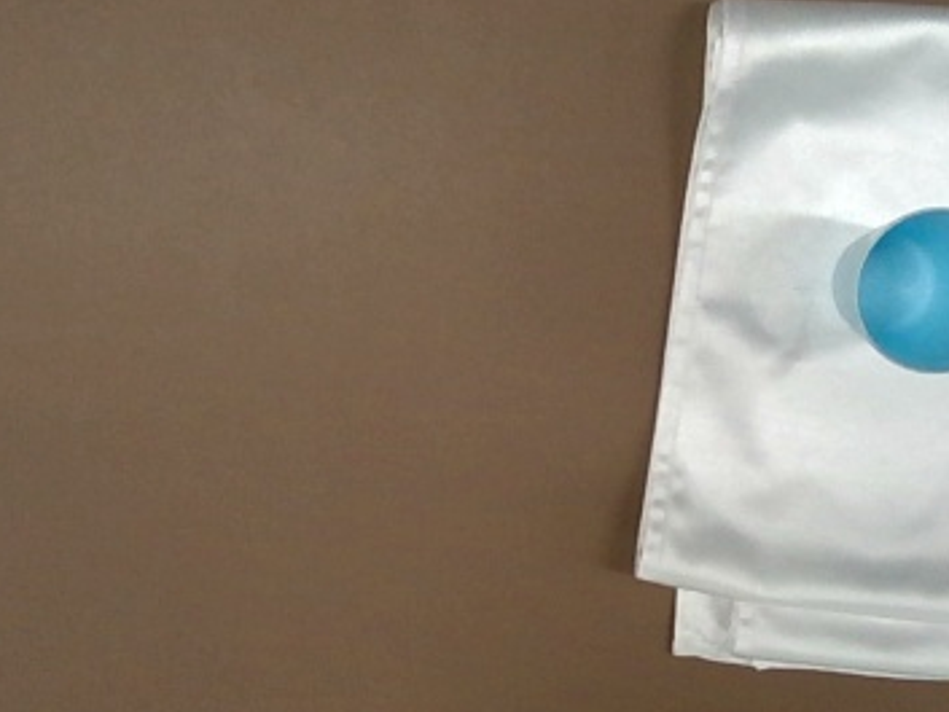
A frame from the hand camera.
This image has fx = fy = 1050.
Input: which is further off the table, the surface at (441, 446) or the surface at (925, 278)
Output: surface at (925, 278)
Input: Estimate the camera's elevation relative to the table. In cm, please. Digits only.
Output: 56.2
